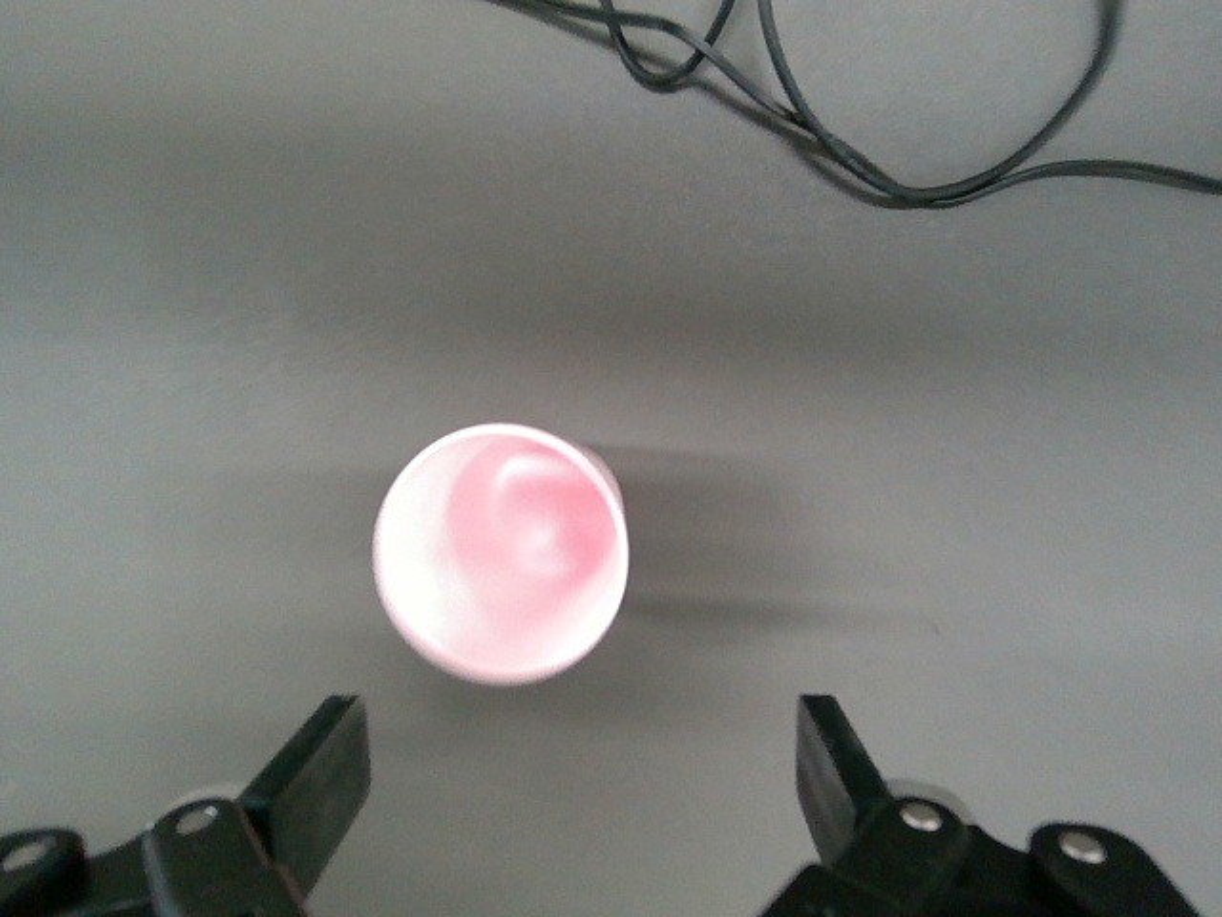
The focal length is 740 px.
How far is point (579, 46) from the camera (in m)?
0.287
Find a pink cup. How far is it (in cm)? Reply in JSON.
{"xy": [499, 533], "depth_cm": 28.6}
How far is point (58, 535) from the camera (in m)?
0.326
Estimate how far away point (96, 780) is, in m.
0.334
